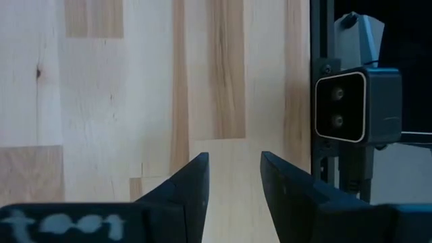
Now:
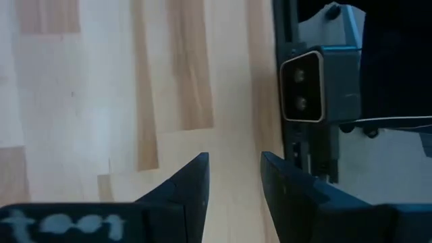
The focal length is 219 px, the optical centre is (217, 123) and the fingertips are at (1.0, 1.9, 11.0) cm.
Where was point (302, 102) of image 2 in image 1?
[338, 119]
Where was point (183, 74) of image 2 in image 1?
[218, 83]
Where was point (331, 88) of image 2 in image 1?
[373, 110]
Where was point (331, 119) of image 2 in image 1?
[370, 140]
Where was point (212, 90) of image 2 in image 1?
[247, 100]
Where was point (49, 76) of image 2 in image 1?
[91, 78]
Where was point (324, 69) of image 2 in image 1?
[368, 91]
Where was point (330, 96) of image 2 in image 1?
[371, 117]
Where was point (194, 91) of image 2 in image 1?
[228, 101]
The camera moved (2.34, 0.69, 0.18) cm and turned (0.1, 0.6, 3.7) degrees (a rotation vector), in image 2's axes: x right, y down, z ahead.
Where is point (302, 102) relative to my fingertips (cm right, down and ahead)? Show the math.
Match in image 1: (338, 119)
Lens distortion: small
With the camera's turn undone = (338, 119) rotated by (-0.1, -0.6, -3.7) degrees = (335, 112)
Shift in x = 335 - 302 = 33 px
Pixels from centre = 335 - 217 = 118 px
Depth = (focal length * move right - pixels from centre * move ahead) / shift = (219 * 2.34 - 118 * 0.18) / 33 = (512.46 - 21.24) / 33 = 491.22 / 33 = 14.9 cm
Right of the camera = (x - centre x) * depth / focal length = (302 - 217) * 14.9 / 219 = 5.8 cm
Down from the camera = (y - centre y) * depth / focal length = (102 - 123) * 14.9 / 219 = -1.4 cm
Offset = (right, down, depth) - fingertips = (5.8, -1.4, 14.9) - (1.0, 1.9, 11.0) = (4.8, -3.3, 3.9) cm
Between the fingers? no
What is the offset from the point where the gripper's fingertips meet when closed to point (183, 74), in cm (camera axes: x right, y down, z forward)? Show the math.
Match in image 1: (218, 83)
Lens distortion: small
With the camera's turn undone = (218, 83) rotated by (-0.1, -0.6, -3.7) degrees = (213, 83)
Shift in x = 213 - 183 = 30 px
Pixels from centre = 213 - 217 = -4 px
Depth = (focal length * move right - pixels from centre * move ahead) / shift = (219 * 2.34 - (-4) * 0.18) / 30 = (512.46 - (-0.72)) / 30 = 513.18 / 30 = 17.1 cm
Right of the camera = (x - centre x) * depth / focal length = (183 - 217) * 17.1 / 219 = -2.7 cm
Down from the camera = (y - centre y) * depth / focal length = (74 - 123) * 17.1 / 219 = -3.8 cm
Offset = (right, down, depth) - fingertips = (-2.7, -3.8, 17.1) - (1.0, 1.9, 11.0) = (-3.7, -5.7, 6.1) cm
Between the fingers? no
